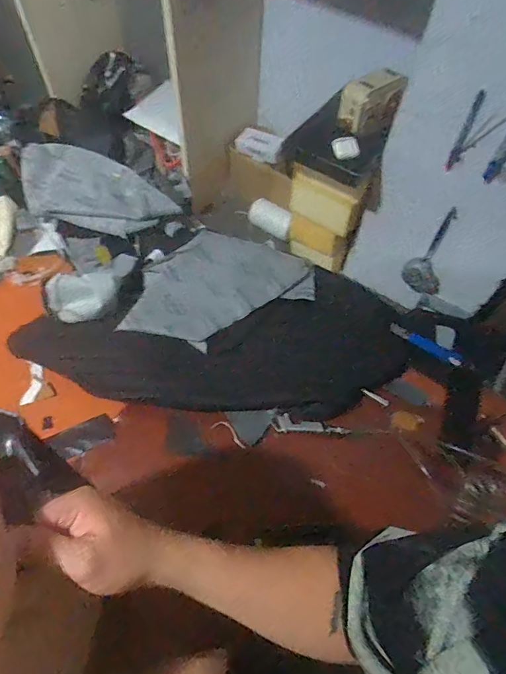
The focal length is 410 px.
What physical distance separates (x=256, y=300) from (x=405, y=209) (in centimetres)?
36.4

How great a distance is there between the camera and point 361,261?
1.033m

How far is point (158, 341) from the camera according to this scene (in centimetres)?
90.6

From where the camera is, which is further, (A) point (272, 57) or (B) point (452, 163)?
(A) point (272, 57)

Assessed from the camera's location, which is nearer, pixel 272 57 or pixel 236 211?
pixel 272 57

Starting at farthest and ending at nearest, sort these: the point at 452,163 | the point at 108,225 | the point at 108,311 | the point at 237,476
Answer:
1. the point at 108,225
2. the point at 108,311
3. the point at 237,476
4. the point at 452,163

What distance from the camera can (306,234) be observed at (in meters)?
0.995

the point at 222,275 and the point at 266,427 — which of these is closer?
the point at 266,427

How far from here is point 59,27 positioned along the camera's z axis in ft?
3.658

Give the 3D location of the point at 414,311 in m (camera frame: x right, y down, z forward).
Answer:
(0.406, -0.062, 1.053)

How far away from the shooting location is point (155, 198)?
39.88 inches

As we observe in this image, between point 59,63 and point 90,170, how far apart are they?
39.0 cm

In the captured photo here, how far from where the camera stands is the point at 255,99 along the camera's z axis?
113.8cm

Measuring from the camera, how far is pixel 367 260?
102.0 cm

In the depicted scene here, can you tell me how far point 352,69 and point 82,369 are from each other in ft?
2.765

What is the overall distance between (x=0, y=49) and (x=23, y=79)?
8.4 centimetres

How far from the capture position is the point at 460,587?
263 mm

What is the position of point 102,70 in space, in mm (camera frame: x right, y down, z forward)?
(-434, -763, 1217)

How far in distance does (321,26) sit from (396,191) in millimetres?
371

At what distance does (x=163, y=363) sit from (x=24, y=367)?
0.316 m

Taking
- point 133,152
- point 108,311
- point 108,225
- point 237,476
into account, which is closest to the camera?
point 237,476

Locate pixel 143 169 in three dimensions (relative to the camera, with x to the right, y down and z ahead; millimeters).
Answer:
(-297, -453, 1141)

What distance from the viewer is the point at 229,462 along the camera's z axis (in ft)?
2.740
